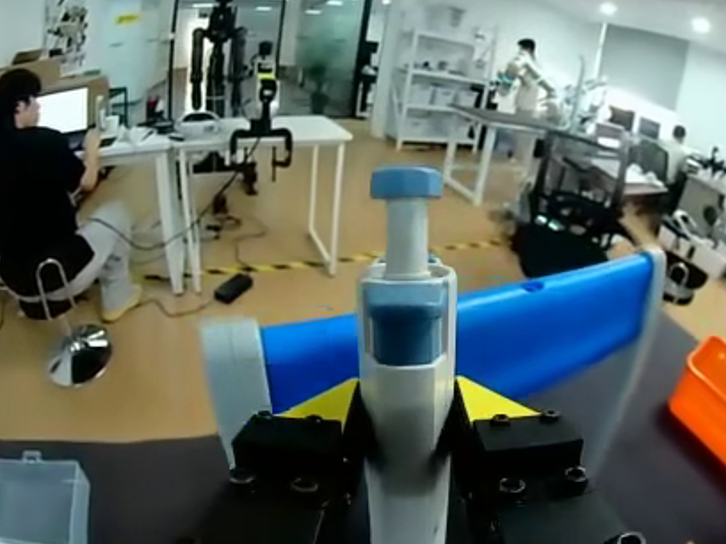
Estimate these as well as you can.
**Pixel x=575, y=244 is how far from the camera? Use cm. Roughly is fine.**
Looks like 154 cm.

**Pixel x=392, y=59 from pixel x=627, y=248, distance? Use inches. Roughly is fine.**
Roughly 136 in.

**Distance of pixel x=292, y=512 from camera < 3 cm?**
nope

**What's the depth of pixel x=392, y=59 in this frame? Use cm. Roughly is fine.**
Roughly 413 cm from the viewpoint.

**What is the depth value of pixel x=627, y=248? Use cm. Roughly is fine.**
Roughly 261 cm from the viewpoint.

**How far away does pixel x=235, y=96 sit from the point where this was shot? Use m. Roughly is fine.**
Pixel x=235, y=96 sits about 2.63 m away.

